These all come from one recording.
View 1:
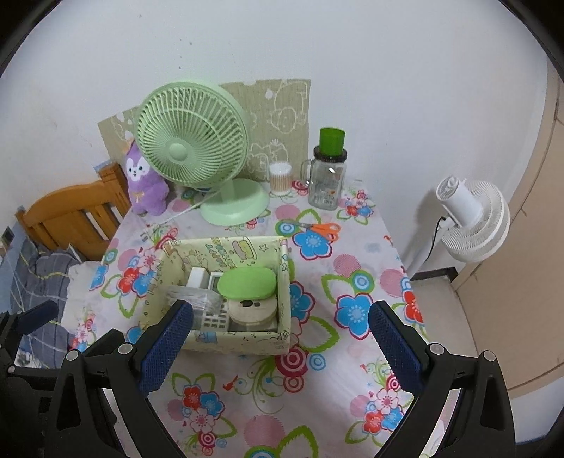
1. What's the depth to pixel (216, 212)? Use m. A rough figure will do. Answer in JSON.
{"result_m": 0.49}
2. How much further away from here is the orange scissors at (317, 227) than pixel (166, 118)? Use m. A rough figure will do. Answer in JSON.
{"result_m": 0.21}
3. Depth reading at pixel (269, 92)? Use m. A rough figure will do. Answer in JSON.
{"result_m": 0.42}
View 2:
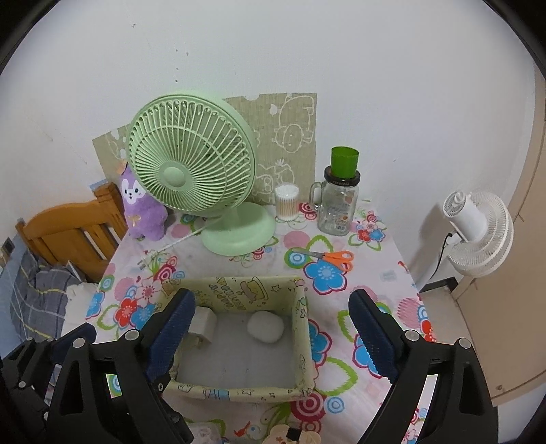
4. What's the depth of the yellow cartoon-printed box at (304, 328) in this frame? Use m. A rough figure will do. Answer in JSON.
{"result_m": 0.21}
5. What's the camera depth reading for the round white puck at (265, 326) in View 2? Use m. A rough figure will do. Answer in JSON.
{"result_m": 0.29}
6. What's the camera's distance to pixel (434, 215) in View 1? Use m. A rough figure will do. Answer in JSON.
{"result_m": 0.72}
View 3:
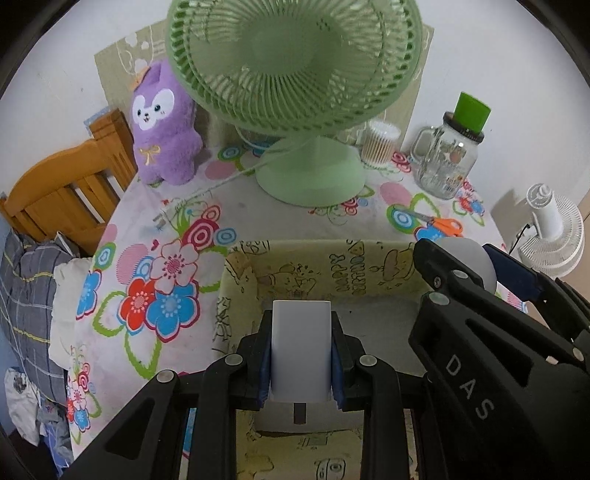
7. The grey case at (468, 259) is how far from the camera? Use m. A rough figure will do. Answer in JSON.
{"result_m": 0.11}
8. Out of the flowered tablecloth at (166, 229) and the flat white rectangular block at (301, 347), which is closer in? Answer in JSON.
{"result": "flat white rectangular block"}
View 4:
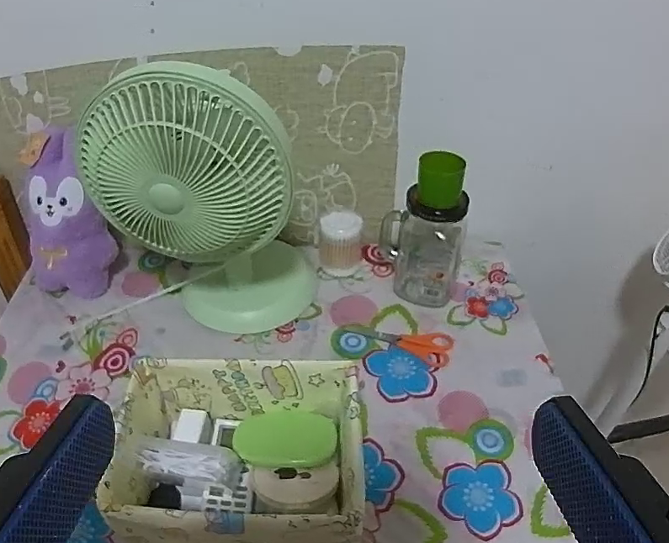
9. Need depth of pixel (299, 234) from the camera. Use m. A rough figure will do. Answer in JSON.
{"result_m": 0.73}
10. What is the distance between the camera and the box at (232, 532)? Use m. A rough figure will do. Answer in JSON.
{"result_m": 0.33}
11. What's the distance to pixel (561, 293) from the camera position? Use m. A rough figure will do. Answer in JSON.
{"result_m": 0.84}
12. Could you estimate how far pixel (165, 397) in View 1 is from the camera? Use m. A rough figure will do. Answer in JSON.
{"result_m": 0.24}
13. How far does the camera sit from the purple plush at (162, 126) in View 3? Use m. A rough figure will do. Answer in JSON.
{"result_m": 0.25}
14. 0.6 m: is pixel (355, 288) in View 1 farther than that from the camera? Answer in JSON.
{"result": false}
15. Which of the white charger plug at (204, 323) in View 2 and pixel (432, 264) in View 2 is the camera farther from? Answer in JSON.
{"result": "pixel (432, 264) in View 2"}
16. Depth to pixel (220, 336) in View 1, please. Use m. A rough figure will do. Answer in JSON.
{"result_m": 0.22}
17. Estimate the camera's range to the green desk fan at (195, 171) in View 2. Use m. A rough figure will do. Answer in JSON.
{"result_m": 0.25}
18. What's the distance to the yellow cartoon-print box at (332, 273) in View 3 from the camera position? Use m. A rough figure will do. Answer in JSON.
{"result_m": 0.18}
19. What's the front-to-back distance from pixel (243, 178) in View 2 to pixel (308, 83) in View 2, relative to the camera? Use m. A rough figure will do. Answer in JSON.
{"result_m": 0.07}
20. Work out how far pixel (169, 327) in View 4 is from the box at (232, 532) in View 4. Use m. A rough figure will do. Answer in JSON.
{"result_m": 0.33}
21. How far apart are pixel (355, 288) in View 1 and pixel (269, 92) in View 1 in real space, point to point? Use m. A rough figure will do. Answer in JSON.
{"result_m": 0.46}
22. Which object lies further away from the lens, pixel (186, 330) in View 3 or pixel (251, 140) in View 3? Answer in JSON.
{"result": "pixel (251, 140) in View 3"}
